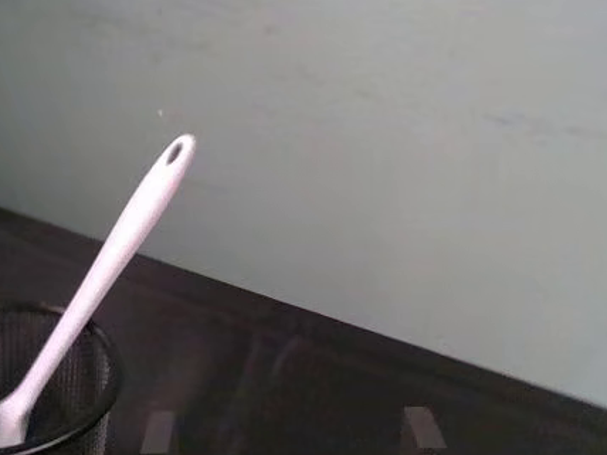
[request] Could you estimate how far pixel (602, 421) is from the camera?
(A) 16.7 in (B) 30.0 in (C) 9.3 in (D) 5.2 in
[reply] (A)
[request] hey which is further back, pixel (21, 291) or pixel (453, 193)
(A) pixel (21, 291) (B) pixel (453, 193)
[reply] (B)
[request] Which has more distance from the camera: pixel (472, 434) or pixel (480, 295)?
(A) pixel (480, 295) (B) pixel (472, 434)
[reply] (A)
[request] How far does pixel (278, 387) lie from the point of view of this shot?
(A) 8.2 in (B) 15.0 in (C) 4.5 in (D) 2.5 in
[reply] (B)
[request] Tell me if pixel (138, 277) is nearer to the camera than 10 in.
(A) No (B) Yes
[reply] (A)
[request] Measure pixel (472, 434) to pixel (480, 295), straight line.
(A) 7.6 in (B) 15.4 in (C) 3.8 in (D) 31.0 in
[reply] (B)
